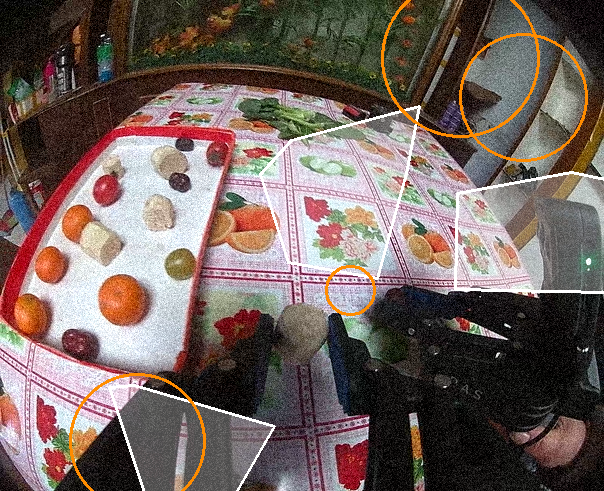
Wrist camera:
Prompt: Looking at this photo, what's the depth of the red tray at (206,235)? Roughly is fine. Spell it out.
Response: sixteen centimetres

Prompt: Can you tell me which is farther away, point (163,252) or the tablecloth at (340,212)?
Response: the tablecloth at (340,212)

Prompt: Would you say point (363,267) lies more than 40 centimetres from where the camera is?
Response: no

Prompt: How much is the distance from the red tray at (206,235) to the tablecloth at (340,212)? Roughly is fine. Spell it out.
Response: sixteen centimetres

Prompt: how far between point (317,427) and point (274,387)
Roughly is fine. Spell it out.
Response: four centimetres

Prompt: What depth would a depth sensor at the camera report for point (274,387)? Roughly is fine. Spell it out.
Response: fourteen centimetres

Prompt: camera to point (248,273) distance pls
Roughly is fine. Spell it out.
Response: nineteen centimetres

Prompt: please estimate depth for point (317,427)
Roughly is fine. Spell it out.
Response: thirteen centimetres

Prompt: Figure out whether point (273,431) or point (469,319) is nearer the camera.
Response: point (273,431)

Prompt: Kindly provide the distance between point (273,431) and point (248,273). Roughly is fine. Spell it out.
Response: twelve centimetres

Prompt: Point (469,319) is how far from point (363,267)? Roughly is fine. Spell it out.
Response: eleven centimetres

